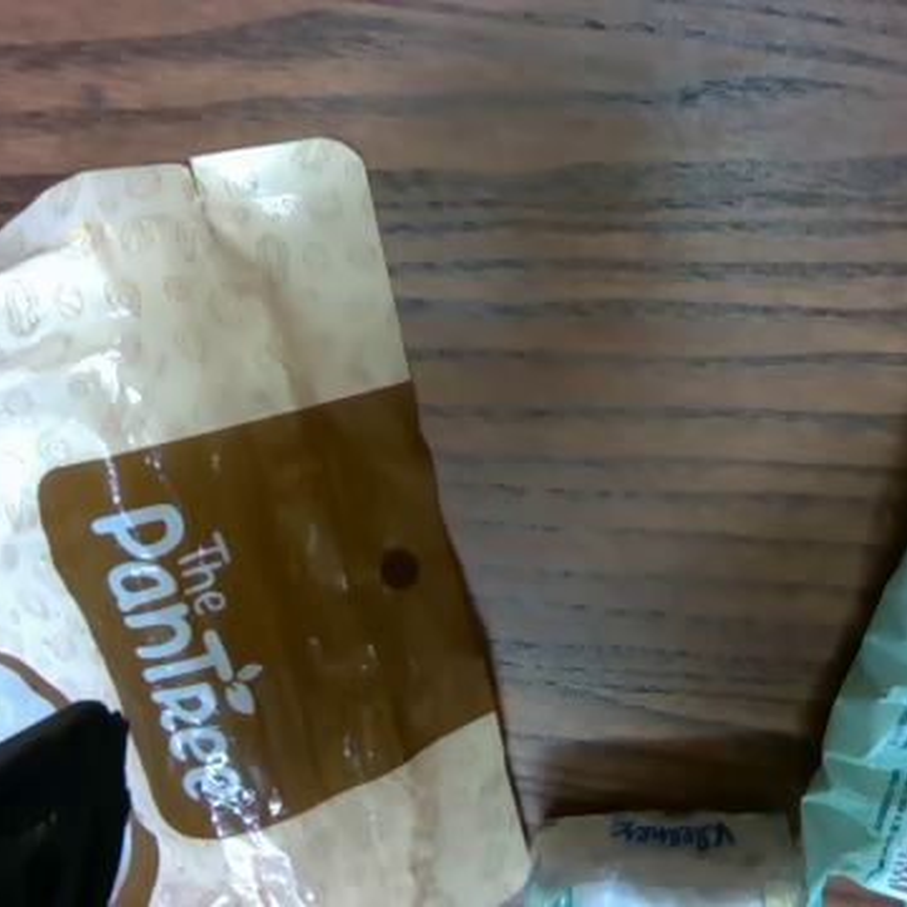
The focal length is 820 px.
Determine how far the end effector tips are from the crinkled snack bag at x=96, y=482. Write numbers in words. Nine centimetres.
